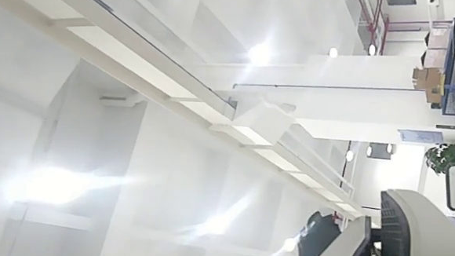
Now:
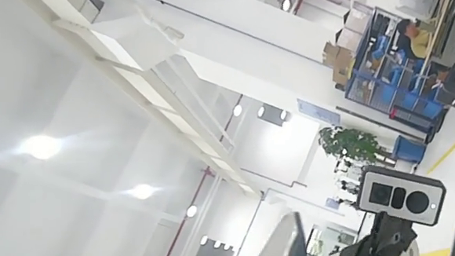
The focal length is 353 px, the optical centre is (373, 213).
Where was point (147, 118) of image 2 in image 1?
[281, 183]
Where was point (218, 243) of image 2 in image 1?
out of view
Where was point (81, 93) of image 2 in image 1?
[234, 176]
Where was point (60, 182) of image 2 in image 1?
[231, 250]
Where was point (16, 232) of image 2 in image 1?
out of view
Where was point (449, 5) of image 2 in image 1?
out of view
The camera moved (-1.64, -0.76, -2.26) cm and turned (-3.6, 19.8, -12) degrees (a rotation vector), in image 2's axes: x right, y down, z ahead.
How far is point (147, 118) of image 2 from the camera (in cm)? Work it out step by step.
Same point in image 1: (281, 183)
Lens distortion: small
Corrected for the turn = (281, 183) rotated by (3.6, -19.8, 12) degrees = (144, 117)
Disparity in x = 144 - 147 = -3 px, too small to triangulate
Estimated depth: about 593.4 cm
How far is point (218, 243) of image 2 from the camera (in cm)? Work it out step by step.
Same point in image 1: out of view, so can't triangulate
Estimated depth: about 752.4 cm
